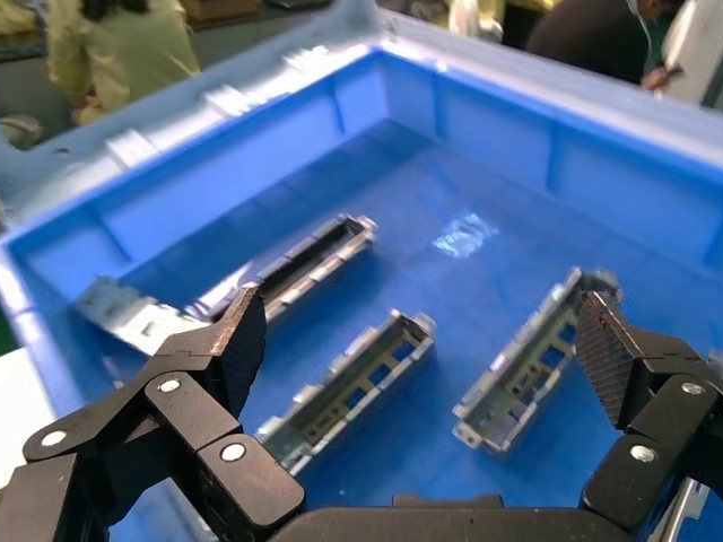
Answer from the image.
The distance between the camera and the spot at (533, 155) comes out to 37 cm.
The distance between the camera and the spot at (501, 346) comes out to 30 cm.
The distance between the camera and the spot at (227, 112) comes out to 59 cm.
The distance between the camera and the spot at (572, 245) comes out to 35 cm.
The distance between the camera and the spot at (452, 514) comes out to 7 cm.
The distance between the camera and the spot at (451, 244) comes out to 37 cm.
